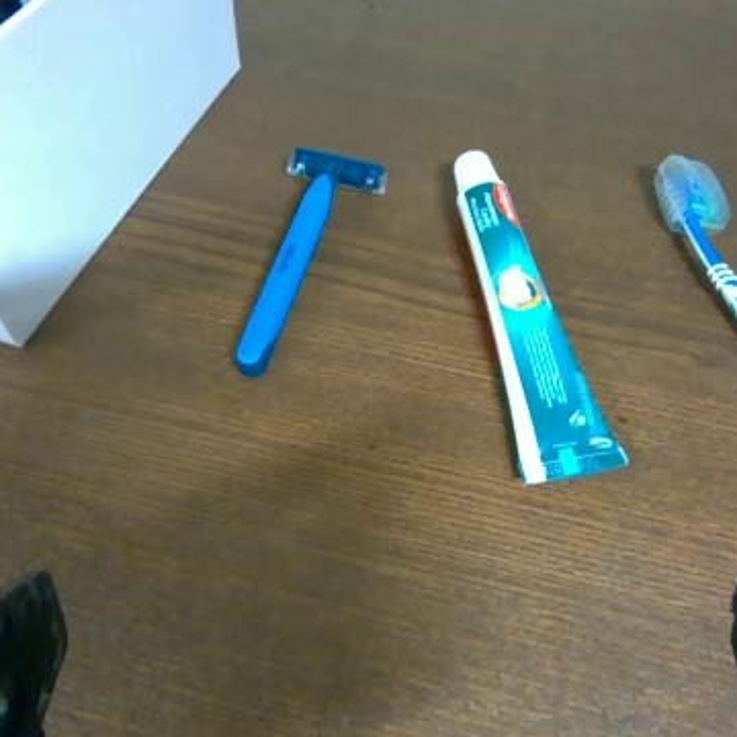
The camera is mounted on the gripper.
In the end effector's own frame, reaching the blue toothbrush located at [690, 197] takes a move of 131 mm right, 19 mm up and 218 mm forward.
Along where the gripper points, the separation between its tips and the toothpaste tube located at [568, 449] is 114 mm.
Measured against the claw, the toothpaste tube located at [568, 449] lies right.
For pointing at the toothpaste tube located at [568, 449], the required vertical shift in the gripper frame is down.
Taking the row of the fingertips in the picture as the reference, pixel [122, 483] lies above it.
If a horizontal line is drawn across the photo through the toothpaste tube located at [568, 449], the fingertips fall below it.
